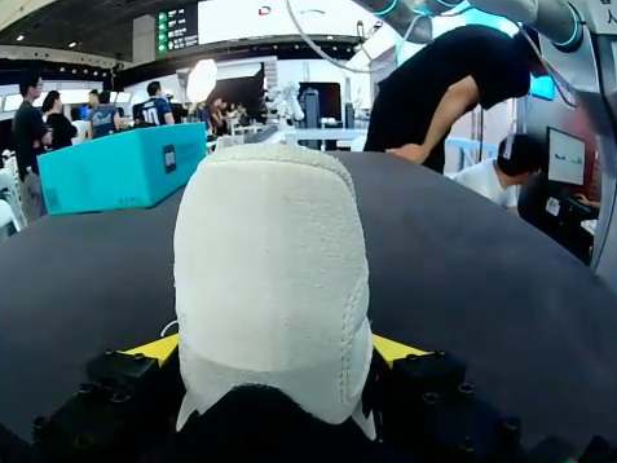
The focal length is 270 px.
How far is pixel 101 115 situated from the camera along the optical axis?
2.45 metres

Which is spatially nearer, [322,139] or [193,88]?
[322,139]

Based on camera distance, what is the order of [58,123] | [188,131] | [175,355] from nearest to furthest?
[175,355], [188,131], [58,123]

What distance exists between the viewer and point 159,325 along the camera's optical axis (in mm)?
167

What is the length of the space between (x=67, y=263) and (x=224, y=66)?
681.7cm

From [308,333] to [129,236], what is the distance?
0.33 meters

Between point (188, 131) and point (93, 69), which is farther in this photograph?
point (93, 69)

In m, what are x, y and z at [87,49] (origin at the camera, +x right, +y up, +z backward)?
(-5.511, 4.809, -4.091)

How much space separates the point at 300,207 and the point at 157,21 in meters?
7.75

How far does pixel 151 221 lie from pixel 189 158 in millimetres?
284

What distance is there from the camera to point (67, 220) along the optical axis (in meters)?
0.37

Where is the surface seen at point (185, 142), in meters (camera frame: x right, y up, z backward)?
(-0.276, 0.204, -0.556)

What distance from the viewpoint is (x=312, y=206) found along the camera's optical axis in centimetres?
7.3

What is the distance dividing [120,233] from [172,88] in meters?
6.46

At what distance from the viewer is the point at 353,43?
5550mm

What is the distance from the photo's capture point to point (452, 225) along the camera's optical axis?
0.34 metres

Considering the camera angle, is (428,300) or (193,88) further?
(193,88)

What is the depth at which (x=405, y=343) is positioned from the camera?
0.16 meters

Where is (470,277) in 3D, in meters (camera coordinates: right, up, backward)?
(0.155, -0.043, -0.226)

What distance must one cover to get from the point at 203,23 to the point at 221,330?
7.17 m

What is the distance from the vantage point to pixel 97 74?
16.096 ft

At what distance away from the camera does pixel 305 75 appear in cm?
577.8

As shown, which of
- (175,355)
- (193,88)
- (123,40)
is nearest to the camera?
(175,355)
